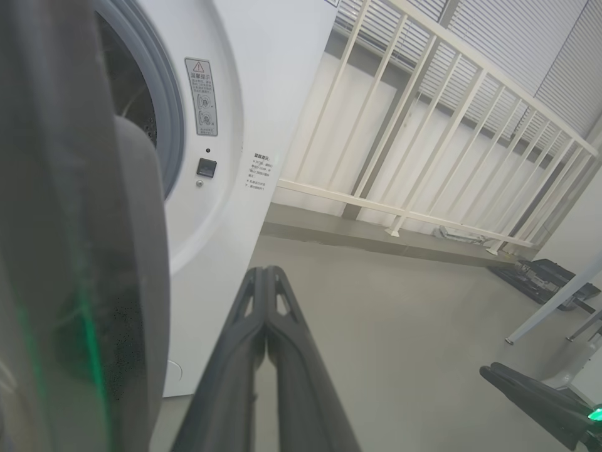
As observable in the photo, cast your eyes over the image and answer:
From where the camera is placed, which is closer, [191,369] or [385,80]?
[191,369]

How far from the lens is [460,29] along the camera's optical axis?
54.55 inches

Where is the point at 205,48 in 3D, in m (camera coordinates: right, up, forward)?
(-0.096, 0.180, 0.299)

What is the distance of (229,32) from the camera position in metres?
0.292

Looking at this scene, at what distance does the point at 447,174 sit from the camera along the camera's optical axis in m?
1.660

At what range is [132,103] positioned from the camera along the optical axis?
0.303 metres

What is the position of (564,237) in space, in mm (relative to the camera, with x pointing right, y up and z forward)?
(1670, -73, 2065)

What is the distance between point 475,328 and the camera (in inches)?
49.00

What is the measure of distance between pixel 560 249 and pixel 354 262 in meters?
1.584

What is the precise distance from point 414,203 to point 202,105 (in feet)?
4.984

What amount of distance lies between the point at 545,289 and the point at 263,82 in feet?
6.938

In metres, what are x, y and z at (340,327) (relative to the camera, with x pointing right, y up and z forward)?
(0.118, -0.303, 0.946)

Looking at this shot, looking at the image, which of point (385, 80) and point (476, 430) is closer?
point (476, 430)

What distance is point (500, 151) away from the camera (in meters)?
1.715

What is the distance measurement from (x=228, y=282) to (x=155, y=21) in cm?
33.2

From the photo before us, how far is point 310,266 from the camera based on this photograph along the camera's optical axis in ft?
3.911

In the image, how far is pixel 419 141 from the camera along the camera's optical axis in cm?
149.4

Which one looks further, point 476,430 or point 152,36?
point 476,430

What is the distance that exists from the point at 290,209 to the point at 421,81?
31.29 inches

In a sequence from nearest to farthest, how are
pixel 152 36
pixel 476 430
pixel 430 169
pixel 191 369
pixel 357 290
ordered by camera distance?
pixel 152 36, pixel 191 369, pixel 476 430, pixel 357 290, pixel 430 169

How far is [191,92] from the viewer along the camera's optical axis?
0.316m

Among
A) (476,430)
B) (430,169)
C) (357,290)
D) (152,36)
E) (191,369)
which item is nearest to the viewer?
(152,36)

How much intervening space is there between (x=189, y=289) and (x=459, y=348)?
1004 millimetres
